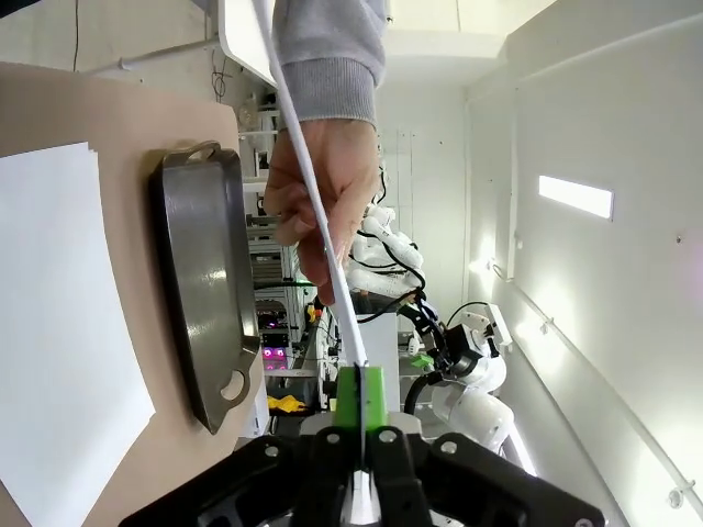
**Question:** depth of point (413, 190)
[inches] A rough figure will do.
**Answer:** It's roughly 192 in from the lens.

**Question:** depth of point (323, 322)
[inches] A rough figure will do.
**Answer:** It's roughly 101 in from the lens.

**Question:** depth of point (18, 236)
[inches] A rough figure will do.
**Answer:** It's roughly 8 in from the lens.

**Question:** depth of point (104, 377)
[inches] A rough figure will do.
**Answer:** It's roughly 12 in from the lens.

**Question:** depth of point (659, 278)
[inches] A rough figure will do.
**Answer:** It's roughly 65 in from the lens.

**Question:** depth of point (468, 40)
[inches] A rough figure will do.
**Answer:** It's roughly 141 in from the lens.

